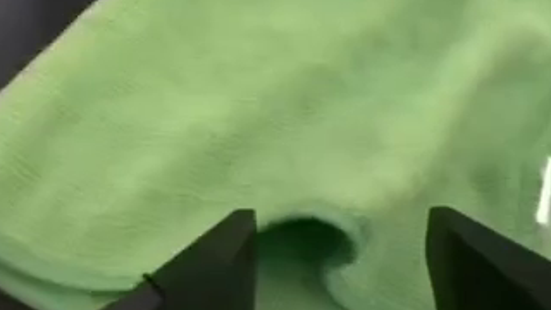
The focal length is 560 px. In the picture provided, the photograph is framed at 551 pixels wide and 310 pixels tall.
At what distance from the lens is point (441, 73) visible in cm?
19.3

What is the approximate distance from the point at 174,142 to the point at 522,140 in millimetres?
114

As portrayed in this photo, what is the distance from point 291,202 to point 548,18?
0.453 ft

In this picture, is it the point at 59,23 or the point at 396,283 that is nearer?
the point at 396,283

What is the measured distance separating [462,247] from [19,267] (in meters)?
0.11

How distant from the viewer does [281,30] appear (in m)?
0.20

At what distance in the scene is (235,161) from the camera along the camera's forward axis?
166mm

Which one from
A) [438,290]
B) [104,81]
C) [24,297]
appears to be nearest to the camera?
[438,290]

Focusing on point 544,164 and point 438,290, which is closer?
point 438,290

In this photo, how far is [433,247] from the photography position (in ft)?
0.33

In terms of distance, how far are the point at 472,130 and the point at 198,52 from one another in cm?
9.5

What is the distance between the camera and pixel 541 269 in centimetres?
7.7

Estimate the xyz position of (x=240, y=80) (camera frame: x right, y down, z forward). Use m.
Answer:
(-0.012, -0.025, 0.184)

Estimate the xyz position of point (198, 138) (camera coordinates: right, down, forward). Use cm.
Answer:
(-2.3, -0.5, 16.8)

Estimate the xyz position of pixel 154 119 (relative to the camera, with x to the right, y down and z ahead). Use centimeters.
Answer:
(-3.7, -1.1, 17.2)

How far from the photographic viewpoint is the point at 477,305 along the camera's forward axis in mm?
83

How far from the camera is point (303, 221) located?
0.516 feet

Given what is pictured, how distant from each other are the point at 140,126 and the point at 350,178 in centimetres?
6.5

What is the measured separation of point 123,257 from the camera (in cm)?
14.6

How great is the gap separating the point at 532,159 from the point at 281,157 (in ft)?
0.28

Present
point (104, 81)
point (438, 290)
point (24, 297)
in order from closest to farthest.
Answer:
point (438, 290) → point (24, 297) → point (104, 81)

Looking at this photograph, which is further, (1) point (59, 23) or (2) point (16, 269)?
(1) point (59, 23)

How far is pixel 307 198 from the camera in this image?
0.16m
